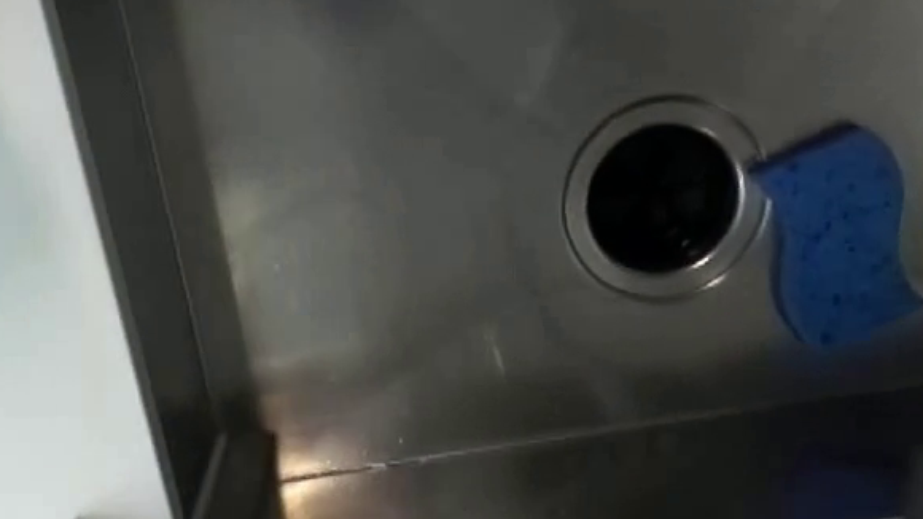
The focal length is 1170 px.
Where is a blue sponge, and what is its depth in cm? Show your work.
Position in the image: (831, 183)
Edge pixels: (821, 133), (856, 340)
Size in pixels = sqrt((856 - 821)^2 + (340 - 133)^2) = 210 px
True size ≈ 12.2 cm
Depth = focal length * true size / size in pixels = 1170 * 12.2 / 210 = 68.0 cm
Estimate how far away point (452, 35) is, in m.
0.631
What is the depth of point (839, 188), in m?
0.644
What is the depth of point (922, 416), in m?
0.695
